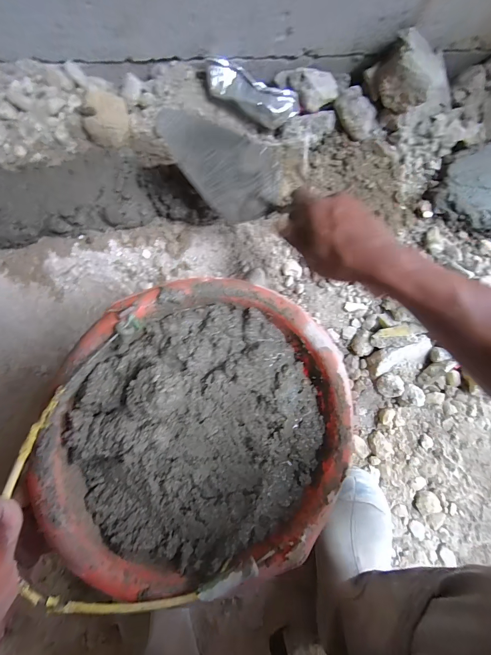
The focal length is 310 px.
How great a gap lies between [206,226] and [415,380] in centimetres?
41.9

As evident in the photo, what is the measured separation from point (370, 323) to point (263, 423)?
0.973 feet

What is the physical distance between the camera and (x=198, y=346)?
30.3 cm

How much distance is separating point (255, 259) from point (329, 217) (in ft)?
0.657

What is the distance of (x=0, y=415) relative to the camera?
18.10 inches

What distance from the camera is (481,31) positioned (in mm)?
471

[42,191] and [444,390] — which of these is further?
[444,390]

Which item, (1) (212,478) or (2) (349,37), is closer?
(1) (212,478)

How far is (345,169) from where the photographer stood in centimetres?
50.5

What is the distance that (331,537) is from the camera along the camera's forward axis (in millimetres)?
435

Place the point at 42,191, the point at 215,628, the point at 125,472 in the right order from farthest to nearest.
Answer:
the point at 215,628, the point at 42,191, the point at 125,472

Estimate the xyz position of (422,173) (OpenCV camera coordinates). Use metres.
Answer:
(0.300, -0.261, 0.523)

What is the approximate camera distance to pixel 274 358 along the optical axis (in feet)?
1.052

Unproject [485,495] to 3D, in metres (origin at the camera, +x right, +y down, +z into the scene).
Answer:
(0.385, 0.268, 0.494)

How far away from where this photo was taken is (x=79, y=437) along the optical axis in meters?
0.271

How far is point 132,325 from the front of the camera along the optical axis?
28.0 cm

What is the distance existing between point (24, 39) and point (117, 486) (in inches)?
22.11

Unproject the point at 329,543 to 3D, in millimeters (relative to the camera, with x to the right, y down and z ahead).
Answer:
(118, 303, 434)

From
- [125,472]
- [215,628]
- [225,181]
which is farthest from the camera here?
[215,628]

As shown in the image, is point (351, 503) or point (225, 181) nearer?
point (225, 181)

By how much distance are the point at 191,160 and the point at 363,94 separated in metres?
0.324

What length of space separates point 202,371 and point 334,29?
1.705 feet

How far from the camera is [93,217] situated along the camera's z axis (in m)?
0.437
